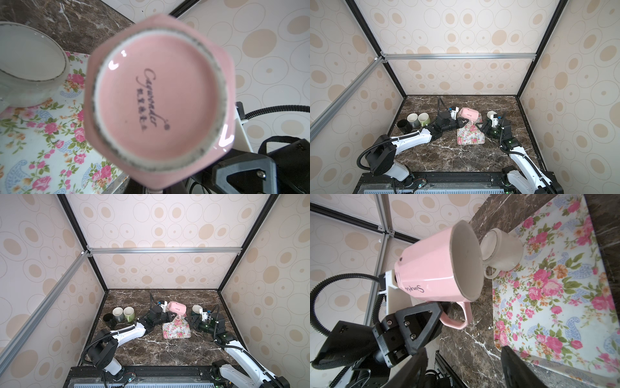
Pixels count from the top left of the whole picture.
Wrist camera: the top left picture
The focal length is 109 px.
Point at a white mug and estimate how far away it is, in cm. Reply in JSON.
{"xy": [25, 67], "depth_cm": 12.6}
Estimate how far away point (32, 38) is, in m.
0.139
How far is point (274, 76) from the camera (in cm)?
43.5
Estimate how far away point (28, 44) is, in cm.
13.4
